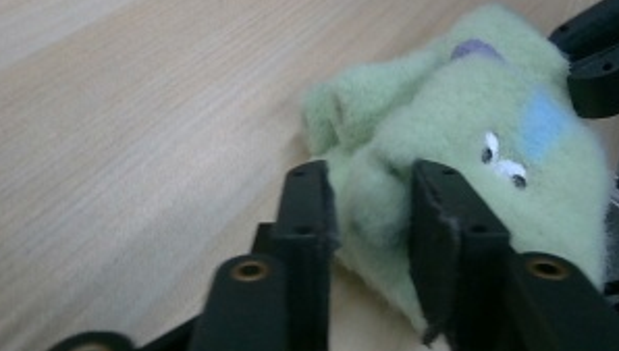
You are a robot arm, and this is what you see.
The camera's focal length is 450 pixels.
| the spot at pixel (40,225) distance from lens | 12.0 centimetres. |
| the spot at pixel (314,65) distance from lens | 17.2 centimetres. |
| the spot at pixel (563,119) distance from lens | 12.5 centimetres. |
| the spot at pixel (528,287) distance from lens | 6.3 centimetres. |
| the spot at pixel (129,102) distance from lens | 14.3 centimetres. |
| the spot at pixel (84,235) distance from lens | 12.2 centimetres. |
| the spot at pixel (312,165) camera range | 10.7 centimetres. |
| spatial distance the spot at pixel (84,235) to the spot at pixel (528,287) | 10.8 centimetres. |
